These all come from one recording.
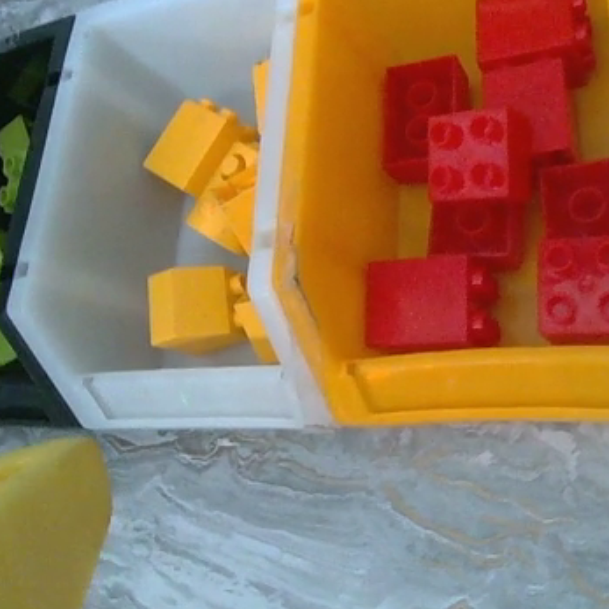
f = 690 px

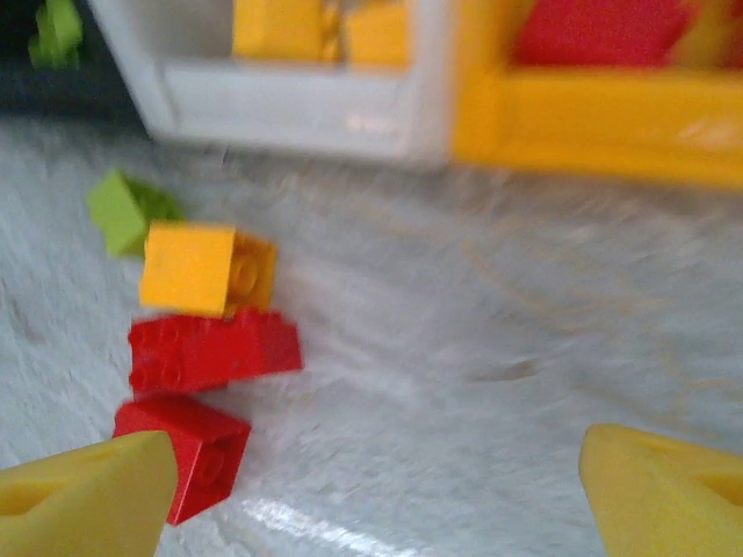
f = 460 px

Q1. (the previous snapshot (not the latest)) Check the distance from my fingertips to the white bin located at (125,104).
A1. I'd put it at 10.8 inches.

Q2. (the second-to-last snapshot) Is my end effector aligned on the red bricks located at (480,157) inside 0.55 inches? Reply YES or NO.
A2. NO

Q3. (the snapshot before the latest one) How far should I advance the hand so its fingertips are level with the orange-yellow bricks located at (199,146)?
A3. Estimated 8.9 inches.

